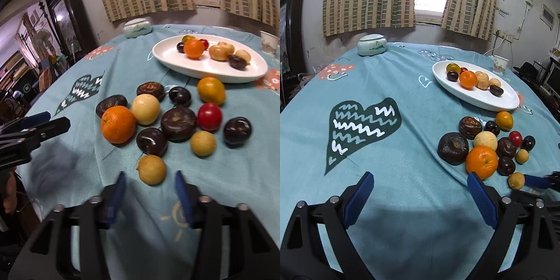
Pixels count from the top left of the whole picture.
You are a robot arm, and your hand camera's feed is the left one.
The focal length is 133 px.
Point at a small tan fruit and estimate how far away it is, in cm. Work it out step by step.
Pixel: (151, 169)
Edge pixels: (148, 154), (155, 185)
Apparent size = √((155 − 148)² + (185 − 154)²) = 32 px
Actual size ≈ 2.9 cm
Depth = focal length × actual size ÷ apparent size = 133 × 2.9 ÷ 32 = 12.1 cm
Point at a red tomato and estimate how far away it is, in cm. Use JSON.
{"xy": [209, 116], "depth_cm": 13.0}
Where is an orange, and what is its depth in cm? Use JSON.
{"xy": [193, 48], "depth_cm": 20.8}
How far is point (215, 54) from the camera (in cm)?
20.7
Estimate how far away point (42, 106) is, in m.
0.305
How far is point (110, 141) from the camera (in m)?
0.149
